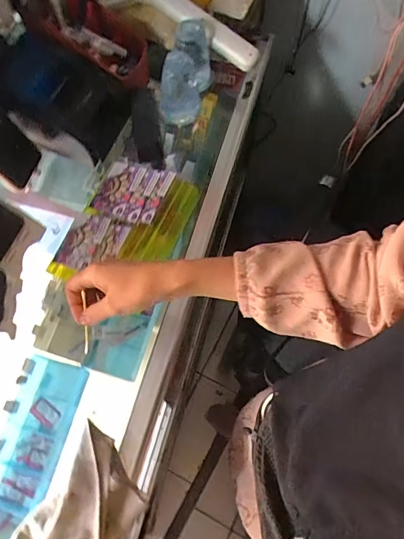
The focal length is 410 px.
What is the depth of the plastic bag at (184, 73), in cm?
64.5
